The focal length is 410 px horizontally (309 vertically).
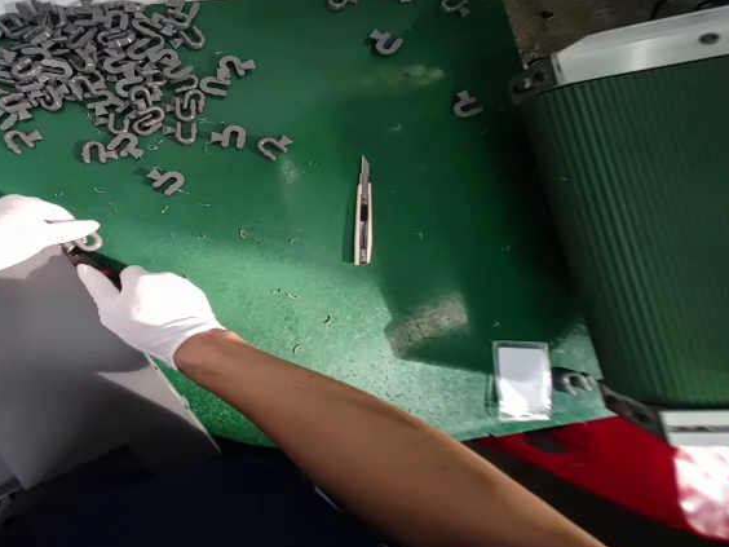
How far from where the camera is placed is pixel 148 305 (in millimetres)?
329

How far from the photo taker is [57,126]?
1.142ft

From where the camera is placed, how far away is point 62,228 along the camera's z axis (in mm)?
308

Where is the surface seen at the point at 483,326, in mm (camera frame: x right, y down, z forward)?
(125, 78, 621)

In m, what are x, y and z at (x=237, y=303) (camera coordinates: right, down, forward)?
(-0.131, 0.049, 0.456)

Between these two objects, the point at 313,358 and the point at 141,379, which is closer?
the point at 141,379

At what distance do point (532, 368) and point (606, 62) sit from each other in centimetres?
44.0

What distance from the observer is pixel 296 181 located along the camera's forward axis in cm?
48.6

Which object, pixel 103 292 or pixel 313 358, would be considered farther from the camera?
pixel 313 358

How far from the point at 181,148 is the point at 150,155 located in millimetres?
38

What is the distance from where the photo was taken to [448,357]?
23.52 inches

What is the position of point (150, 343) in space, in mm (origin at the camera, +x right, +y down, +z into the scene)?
(-170, 85, 328)

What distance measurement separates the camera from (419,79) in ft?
1.774

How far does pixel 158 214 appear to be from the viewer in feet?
1.349

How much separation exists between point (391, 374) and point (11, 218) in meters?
0.465

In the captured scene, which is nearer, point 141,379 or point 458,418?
point 141,379

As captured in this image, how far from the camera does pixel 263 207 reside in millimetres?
473

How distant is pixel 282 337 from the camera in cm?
48.3

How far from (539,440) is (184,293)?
1.654 meters

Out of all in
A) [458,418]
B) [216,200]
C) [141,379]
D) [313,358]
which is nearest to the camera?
[141,379]

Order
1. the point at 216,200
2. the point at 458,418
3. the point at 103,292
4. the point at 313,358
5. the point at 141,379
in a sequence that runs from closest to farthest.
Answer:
the point at 103,292, the point at 141,379, the point at 216,200, the point at 313,358, the point at 458,418

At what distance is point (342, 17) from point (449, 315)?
0.498 meters

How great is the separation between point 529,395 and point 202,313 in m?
0.426
